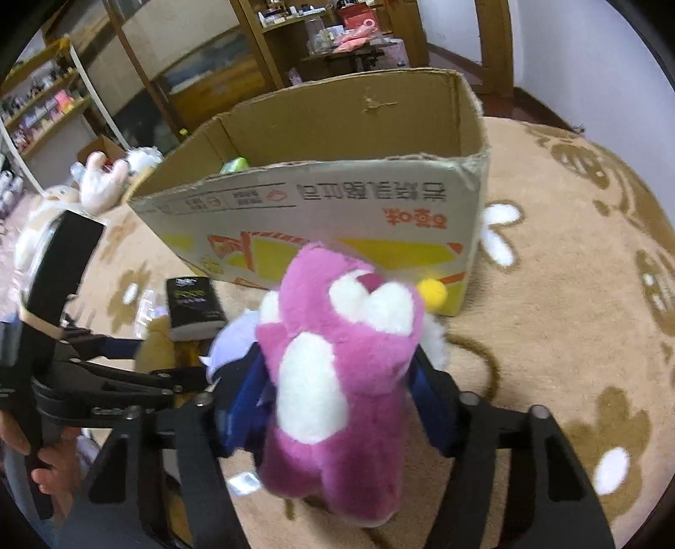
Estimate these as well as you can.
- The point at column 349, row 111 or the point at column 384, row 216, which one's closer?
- The point at column 384, row 216.
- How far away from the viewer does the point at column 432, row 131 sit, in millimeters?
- 183mm.
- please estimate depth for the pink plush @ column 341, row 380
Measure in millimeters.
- 84mm.
